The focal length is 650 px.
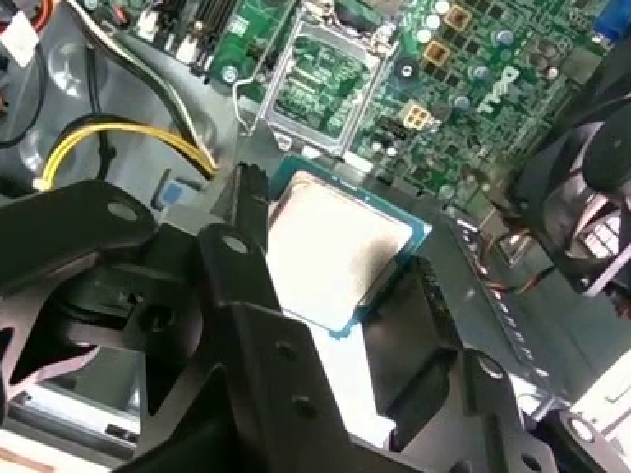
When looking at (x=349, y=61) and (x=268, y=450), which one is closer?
(x=268, y=450)

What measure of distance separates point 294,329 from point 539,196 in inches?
8.75

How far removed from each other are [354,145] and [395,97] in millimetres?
32

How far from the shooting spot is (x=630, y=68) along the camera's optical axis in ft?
0.911

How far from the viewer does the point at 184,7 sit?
309 mm

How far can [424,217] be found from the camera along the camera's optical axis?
0.363 m

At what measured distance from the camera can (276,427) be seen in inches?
2.87

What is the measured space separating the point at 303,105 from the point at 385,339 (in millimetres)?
214

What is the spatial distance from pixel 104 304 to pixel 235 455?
4.0 cm

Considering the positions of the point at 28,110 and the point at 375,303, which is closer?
the point at 375,303

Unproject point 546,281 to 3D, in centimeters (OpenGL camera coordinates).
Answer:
(10.3, -2.1, -29.7)

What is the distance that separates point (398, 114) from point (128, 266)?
0.261 m

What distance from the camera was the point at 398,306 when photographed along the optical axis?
0.482 ft

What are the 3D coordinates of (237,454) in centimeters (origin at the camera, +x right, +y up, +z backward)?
(-0.9, -2.6, -7.5)

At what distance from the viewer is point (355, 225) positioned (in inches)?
5.79

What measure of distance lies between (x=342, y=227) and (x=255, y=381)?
72 mm

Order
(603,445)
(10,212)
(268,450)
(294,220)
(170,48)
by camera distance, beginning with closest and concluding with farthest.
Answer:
(268,450) < (10,212) < (603,445) < (294,220) < (170,48)

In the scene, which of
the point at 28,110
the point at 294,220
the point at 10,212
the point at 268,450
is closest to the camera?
the point at 268,450

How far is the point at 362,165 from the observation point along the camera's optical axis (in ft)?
1.181

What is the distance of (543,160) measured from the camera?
0.297m

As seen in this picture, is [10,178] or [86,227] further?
[10,178]

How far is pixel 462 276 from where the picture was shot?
1.019ft

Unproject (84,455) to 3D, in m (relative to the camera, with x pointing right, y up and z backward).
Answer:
(-0.087, -0.082, -0.233)
